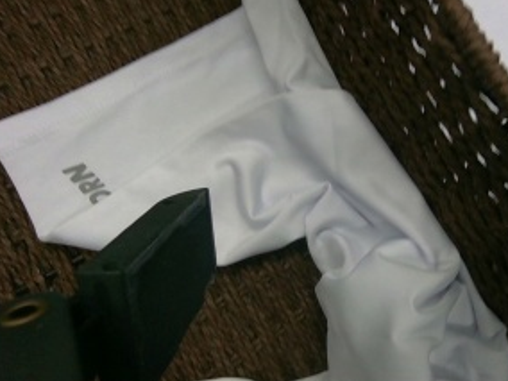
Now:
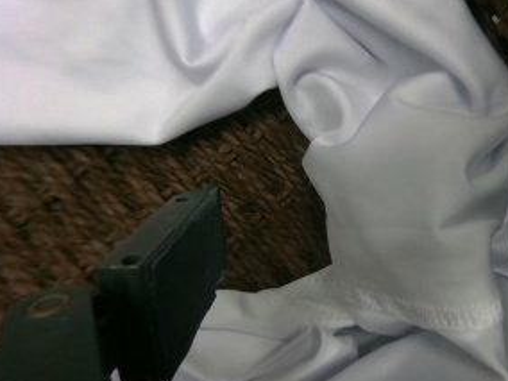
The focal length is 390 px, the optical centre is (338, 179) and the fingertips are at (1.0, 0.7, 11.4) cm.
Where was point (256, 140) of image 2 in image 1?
[285, 269]
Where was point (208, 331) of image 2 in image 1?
out of view
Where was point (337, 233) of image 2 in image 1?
[333, 342]
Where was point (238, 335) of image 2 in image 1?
out of view
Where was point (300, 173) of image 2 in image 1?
[313, 296]
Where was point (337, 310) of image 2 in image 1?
out of view
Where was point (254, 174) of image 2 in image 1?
[280, 294]
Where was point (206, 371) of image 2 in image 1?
out of view
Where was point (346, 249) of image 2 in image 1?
[338, 353]
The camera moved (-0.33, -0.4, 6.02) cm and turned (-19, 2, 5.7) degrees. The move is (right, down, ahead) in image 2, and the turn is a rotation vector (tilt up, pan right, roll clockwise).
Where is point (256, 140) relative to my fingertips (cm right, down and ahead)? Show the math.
In image 1: (285, 269)
Lens distortion: small
Corrected for the turn = (285, 269) rotated by (19, -2, -5.7) degrees = (275, 144)
Shift in x = 275 - 256 = 19 px
Pixels from centre = 275 - 338 = -63 px
Depth = (focal length * move right - pixels from centre * move ahead) / shift = (390 * (-0.33) - (-63) * 6.02) / 19 = (-128.7 - (-379.26)) / 19 = 250.56 / 19 = 13.2 cm
Right of the camera = (x - centre x) * depth / focal length = (256 - 338) * 13.2 / 390 = -2.8 cm
Down from the camera = (y - centre y) * depth / focal length = (140 - 179) * 13.2 / 390 = -1.3 cm
Offset = (right, down, depth) - fingertips = (-2.8, -1.3, 13.2) - (1.0, 0.7, 11.4) = (-3.8, -2.0, 1.8) cm
Is that point where the fingertips would close? no
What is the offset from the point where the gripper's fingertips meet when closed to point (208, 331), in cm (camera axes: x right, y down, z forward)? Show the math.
In image 1: out of view, so can't triangulate
Estimated depth ~ 11.3 cm
Right of the camera = (x - centre x) * depth / focal length = (208 - 338) * 11.3 / 390 = -3.8 cm
Down from the camera = (y - centre y) * depth / focal length = (331 - 179) * 11.3 / 390 = 4.4 cm
Offset = (right, down, depth) - fingertips = (-3.8, 4.4, 11.3) - (1.0, 0.7, 11.4) = (-4.8, 3.7, -0.1) cm
Is that point where the fingertips would close? no
